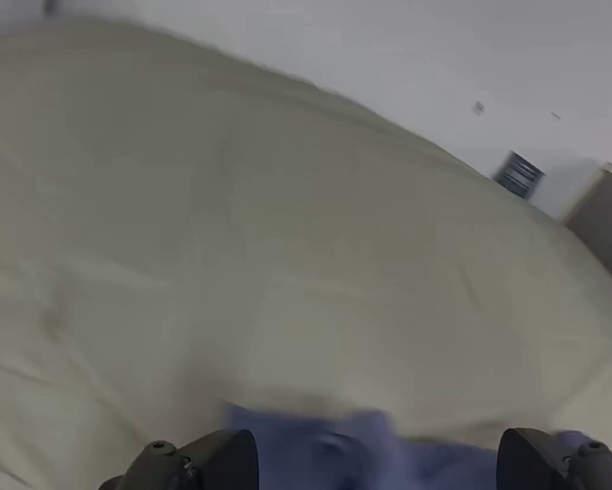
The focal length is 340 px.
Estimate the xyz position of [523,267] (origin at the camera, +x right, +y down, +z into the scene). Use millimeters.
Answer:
(462, 41, 619)

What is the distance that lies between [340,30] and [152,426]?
108.8 cm

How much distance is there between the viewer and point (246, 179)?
46.1 centimetres

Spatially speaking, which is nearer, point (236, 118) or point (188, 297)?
point (188, 297)

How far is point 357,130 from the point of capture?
2.699 feet

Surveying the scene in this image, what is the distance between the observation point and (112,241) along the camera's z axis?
305 mm

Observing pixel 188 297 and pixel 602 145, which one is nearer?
pixel 188 297

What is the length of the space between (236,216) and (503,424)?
394mm

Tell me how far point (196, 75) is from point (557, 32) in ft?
3.650

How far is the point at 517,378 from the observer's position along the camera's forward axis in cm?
36.2

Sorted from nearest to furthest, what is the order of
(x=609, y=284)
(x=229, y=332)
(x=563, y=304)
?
(x=229, y=332), (x=563, y=304), (x=609, y=284)

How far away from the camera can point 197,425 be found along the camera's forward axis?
8.46 inches

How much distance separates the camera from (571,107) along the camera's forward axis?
916mm

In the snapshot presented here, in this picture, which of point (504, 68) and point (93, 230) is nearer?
point (93, 230)

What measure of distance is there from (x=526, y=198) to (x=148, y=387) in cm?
141.5

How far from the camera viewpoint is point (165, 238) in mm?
334

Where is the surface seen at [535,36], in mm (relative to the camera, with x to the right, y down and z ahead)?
(703, -729, 811)

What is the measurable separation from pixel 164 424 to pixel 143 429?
16 millimetres

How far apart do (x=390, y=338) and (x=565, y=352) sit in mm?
387

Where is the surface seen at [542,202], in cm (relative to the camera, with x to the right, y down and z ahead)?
(97.1, -20.3, 116.8)

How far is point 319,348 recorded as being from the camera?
303mm

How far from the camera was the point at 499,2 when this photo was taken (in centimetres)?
77.7

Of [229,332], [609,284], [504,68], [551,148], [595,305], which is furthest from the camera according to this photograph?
[551,148]
